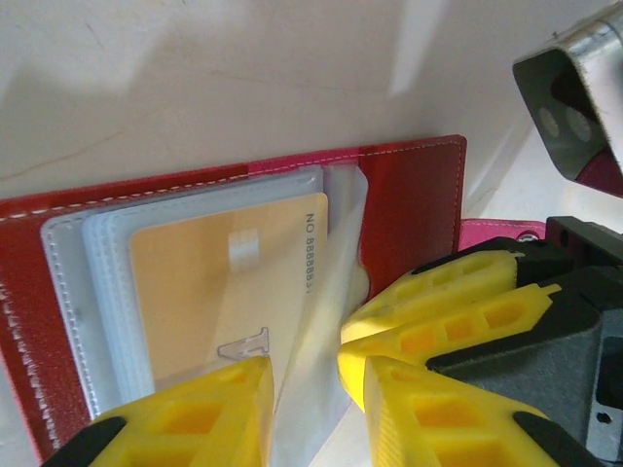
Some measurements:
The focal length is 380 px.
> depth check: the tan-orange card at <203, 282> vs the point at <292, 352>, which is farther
The point at <292, 352>
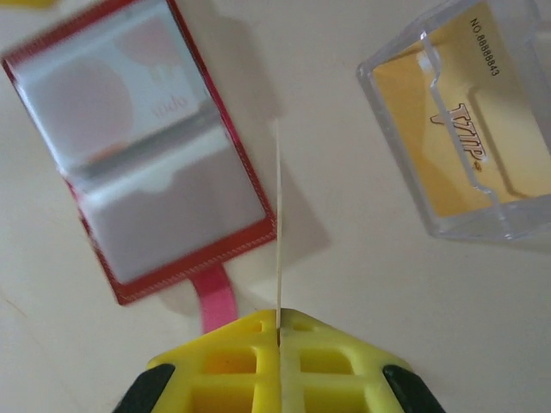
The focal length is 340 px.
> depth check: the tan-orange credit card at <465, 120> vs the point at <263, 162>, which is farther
The point at <263, 162>
